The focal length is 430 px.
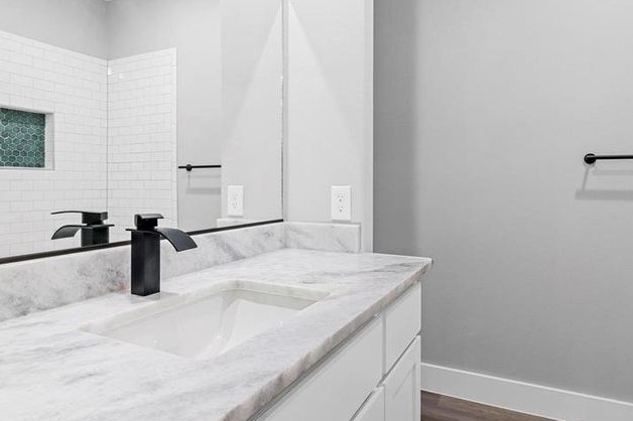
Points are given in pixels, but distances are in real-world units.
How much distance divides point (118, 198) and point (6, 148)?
0.27 meters

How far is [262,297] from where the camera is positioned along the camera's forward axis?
1.09m

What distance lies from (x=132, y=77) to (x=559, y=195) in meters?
1.84

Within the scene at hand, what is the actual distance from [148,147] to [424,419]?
68.3 inches

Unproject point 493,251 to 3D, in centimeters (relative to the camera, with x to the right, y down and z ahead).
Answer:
(87, 20, 212)

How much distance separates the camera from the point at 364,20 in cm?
151

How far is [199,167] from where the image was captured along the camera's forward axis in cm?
127

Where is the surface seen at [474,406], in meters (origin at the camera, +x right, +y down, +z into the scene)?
(0.77, 0.96, 2.14)

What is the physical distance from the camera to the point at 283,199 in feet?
5.51

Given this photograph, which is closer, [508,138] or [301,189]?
[301,189]

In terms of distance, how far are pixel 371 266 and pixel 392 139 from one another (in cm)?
123

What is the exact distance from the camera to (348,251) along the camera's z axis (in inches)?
60.7

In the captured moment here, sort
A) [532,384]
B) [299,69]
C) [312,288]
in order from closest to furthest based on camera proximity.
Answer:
[312,288] → [299,69] → [532,384]

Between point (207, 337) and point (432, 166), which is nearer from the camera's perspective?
point (207, 337)

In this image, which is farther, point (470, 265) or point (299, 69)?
point (470, 265)

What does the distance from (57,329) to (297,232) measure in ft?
3.24

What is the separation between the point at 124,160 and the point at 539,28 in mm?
1917

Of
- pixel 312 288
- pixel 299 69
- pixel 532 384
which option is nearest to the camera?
pixel 312 288

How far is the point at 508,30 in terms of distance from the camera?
6.68 feet

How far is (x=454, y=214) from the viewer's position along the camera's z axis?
221 centimetres

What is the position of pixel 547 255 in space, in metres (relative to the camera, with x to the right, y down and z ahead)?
(1.09, 0.21, 2.01)

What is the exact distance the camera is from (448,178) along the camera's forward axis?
2.21 m

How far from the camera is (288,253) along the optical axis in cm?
153
